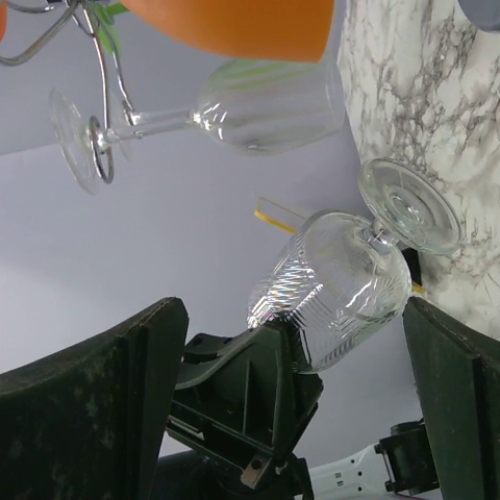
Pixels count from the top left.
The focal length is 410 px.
- What lateral correction lines the TCP up with the orange cup at (281, 30), in cm?
- 0.7 centimetres left
